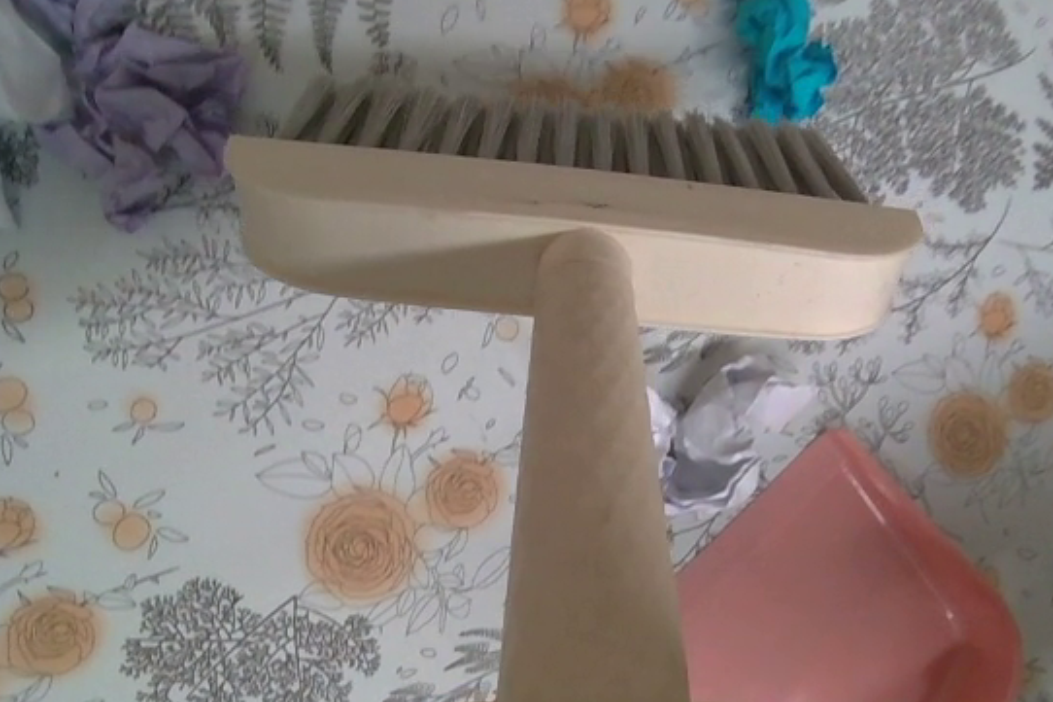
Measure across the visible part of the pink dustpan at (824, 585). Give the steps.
True size: about 13.6 cm
Endpoints: (710, 545), (1022, 655)
Size in the image = sqrt((1022 - 710)^2 + (655 - 545)^2) = 331 px
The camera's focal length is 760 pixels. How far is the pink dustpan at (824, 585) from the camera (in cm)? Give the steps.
Depth = focal length * true size / size in the image = 760 * 13.6 / 331 = 31.2 cm
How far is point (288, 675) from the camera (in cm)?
27.1
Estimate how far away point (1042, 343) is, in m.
0.34
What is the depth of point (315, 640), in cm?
27.3
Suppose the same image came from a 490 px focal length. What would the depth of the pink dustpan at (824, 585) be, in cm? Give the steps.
Depth = focal length * true size / size in the image = 490 * 13.6 / 331 = 20.1 cm
